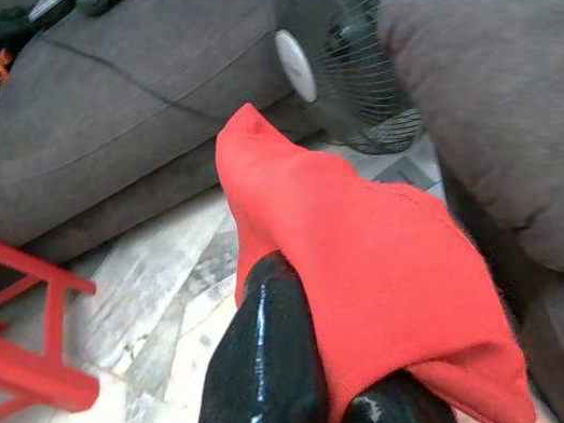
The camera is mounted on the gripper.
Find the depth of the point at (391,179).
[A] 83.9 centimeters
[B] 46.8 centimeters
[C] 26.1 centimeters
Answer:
A
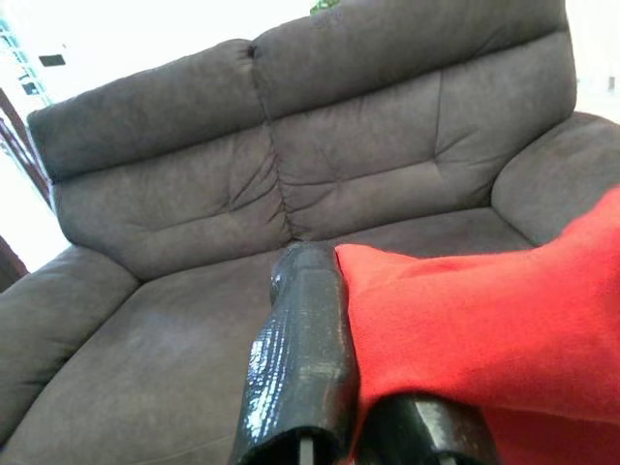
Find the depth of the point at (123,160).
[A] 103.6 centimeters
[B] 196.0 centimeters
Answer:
A
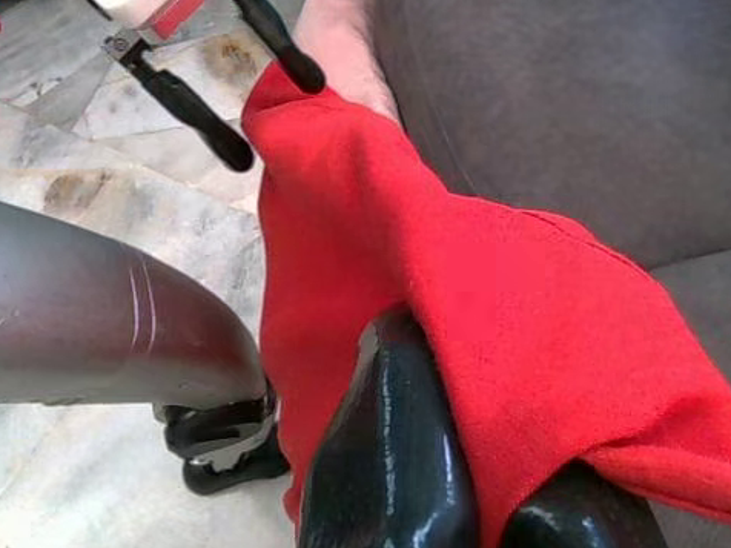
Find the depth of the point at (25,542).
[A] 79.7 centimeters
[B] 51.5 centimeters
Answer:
A
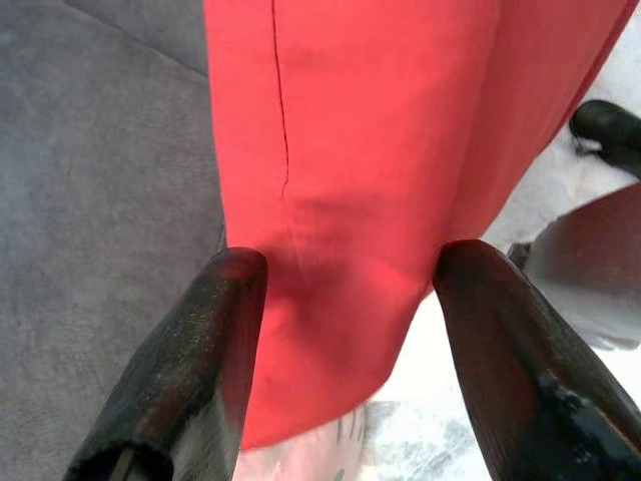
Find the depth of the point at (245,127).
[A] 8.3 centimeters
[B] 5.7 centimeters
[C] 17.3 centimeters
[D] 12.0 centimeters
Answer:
A
